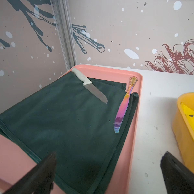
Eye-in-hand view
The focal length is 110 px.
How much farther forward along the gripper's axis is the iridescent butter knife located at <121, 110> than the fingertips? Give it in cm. 15.7 cm or so.
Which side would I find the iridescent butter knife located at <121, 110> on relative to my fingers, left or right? I'm going with right.
